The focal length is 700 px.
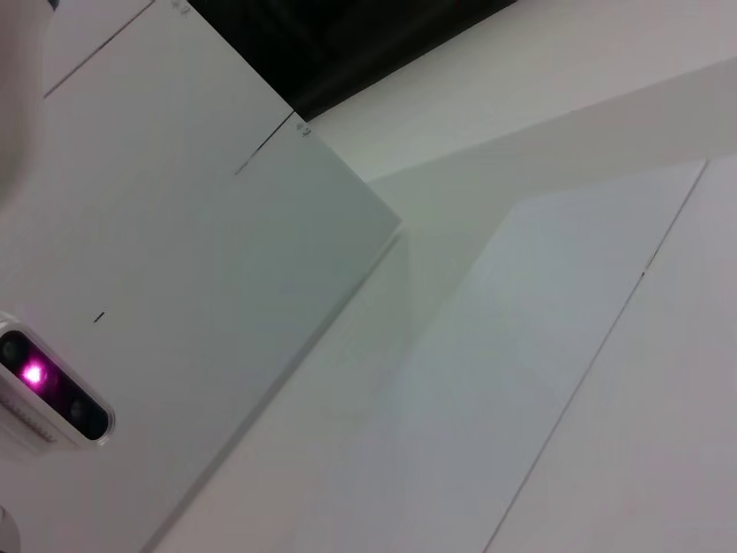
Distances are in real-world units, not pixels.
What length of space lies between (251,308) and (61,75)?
57.2cm

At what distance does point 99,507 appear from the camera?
1.28m

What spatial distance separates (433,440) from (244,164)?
79.3 centimetres

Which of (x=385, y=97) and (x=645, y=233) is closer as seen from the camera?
(x=645, y=233)

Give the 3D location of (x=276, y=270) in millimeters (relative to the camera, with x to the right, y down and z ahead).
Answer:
(-208, -20, 1460)

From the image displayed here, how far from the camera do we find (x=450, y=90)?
6.769 feet

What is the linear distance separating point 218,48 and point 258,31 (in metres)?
2.05

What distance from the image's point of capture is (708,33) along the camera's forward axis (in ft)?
3.87

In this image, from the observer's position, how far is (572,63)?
1.53 meters

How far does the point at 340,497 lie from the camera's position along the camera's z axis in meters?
0.97

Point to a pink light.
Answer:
(37, 379)

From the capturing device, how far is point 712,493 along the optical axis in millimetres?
603

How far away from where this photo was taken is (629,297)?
2.759 feet

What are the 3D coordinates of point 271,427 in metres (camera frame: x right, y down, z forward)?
(-0.199, 0.282, 1.324)

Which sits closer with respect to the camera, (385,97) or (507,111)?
(507,111)

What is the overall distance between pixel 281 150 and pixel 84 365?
0.59 metres

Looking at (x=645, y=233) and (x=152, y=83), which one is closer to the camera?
(x=645, y=233)

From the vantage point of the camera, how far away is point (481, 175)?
1466mm
